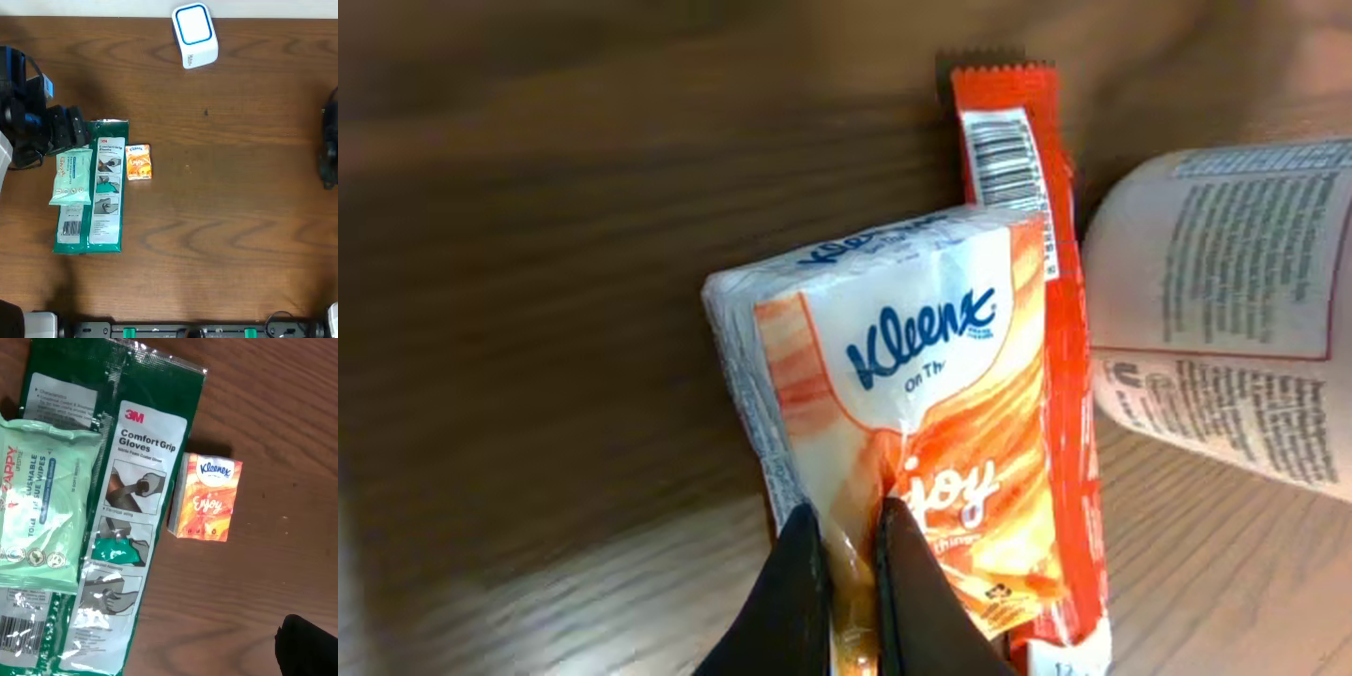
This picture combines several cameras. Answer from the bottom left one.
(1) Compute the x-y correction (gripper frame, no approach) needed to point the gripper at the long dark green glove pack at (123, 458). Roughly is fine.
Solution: left 1 centimeter, then up 0 centimeters
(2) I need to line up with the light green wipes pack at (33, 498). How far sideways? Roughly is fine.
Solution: left 7 centimeters
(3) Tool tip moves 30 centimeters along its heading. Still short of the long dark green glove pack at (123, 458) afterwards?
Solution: no
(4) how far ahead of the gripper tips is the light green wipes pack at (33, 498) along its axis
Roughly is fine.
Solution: around 14 centimeters
